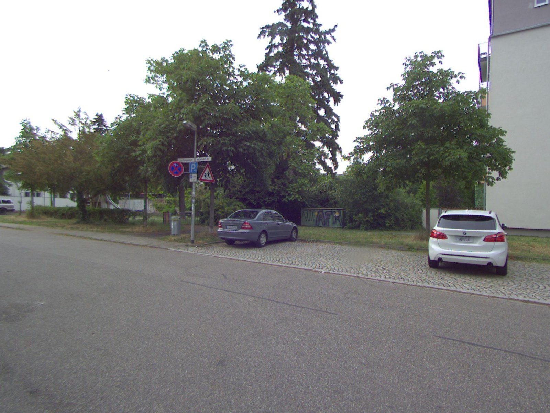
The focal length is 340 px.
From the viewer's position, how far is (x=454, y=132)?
510 inches

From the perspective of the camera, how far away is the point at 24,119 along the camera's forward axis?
26.5m

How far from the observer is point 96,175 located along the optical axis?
1855 centimetres

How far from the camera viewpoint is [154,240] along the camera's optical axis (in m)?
13.7

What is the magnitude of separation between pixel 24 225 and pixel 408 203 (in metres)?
24.3

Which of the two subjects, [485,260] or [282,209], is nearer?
[485,260]

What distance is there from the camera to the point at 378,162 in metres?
13.8

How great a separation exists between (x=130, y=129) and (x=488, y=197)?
70.3ft

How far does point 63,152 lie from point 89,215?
556cm

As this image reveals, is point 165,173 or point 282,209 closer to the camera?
point 165,173

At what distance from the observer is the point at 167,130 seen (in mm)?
13871

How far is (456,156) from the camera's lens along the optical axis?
12276 millimetres

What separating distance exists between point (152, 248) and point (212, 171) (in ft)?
17.9

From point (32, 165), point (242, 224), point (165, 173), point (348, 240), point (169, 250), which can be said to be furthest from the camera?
point (32, 165)

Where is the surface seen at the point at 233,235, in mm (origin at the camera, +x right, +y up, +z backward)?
(-1515, -1014, -12365)

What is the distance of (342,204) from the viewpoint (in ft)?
77.8

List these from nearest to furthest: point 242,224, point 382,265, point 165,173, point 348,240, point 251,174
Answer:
point 382,265 < point 242,224 < point 348,240 < point 165,173 < point 251,174

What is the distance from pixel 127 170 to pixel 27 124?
14826 millimetres

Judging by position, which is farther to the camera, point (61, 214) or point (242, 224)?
point (61, 214)

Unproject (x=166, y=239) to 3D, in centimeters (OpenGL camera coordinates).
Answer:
(-445, -131, -1381)

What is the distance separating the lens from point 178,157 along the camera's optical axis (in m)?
13.8

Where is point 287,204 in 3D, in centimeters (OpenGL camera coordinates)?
(93, 12, -2599)

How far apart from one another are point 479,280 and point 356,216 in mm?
14454
